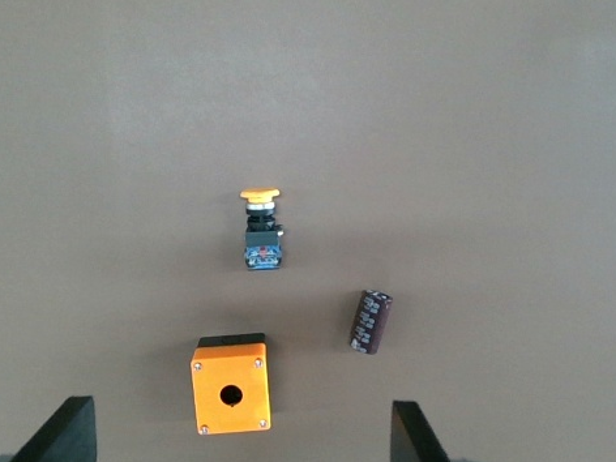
Of the point at <68, 424> and the point at <189, 33>, the camera is closer to the point at <68, 424>.
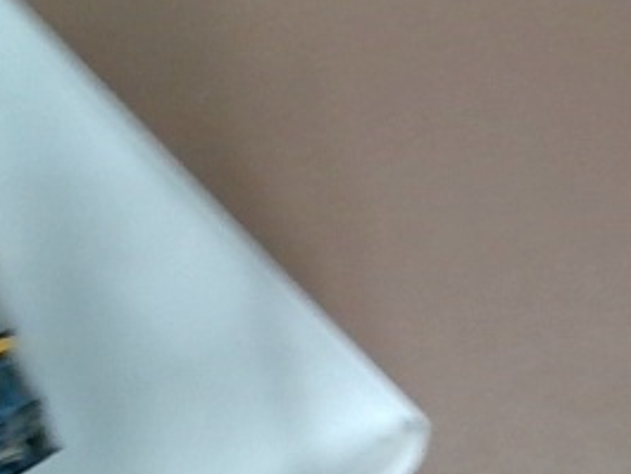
Of the point at <34, 32> and the point at <510, 339>, the camera is closer to the point at <34, 32>.
